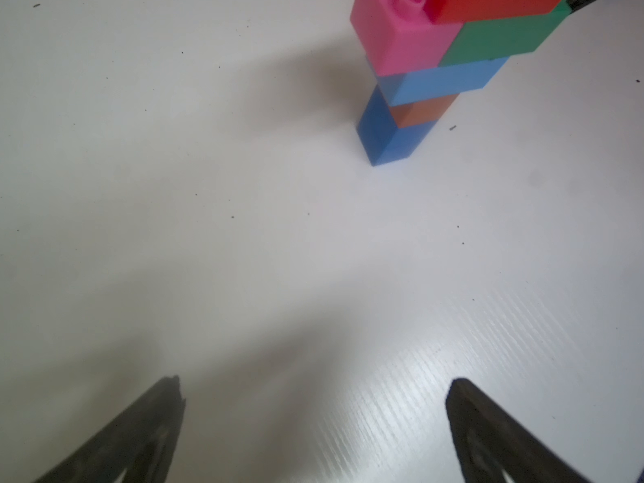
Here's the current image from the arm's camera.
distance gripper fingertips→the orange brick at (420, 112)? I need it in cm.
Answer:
14.0
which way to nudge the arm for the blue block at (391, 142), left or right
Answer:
right
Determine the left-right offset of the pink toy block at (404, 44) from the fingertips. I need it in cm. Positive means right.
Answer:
3.4
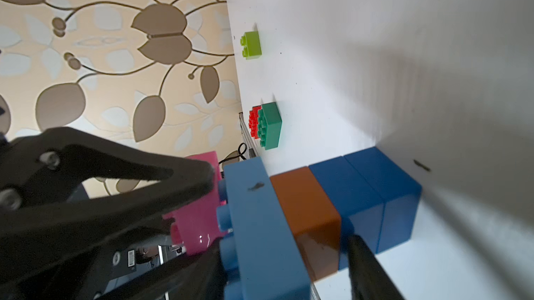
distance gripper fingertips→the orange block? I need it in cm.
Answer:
2.5
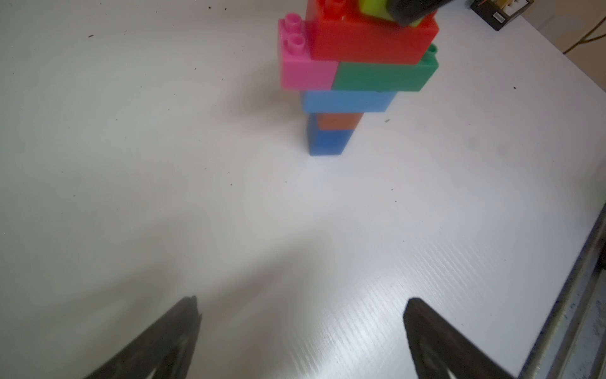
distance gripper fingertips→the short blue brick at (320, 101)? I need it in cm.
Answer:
10.9
